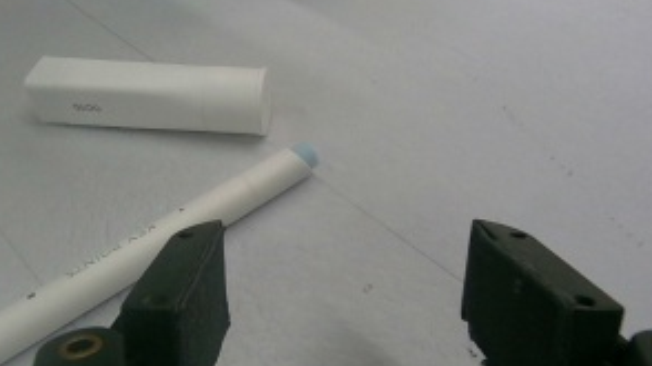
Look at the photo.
(1) Turning the photo upside down by spinning it 180 degrees, on which side would the white eraser appear, left or right?
[A] right [B] left
Solution: A
(2) If the arm reached for the image centre instead of the white eraser, which way would it be off from the white eraser, right or left?
[A] left [B] right
Solution: B
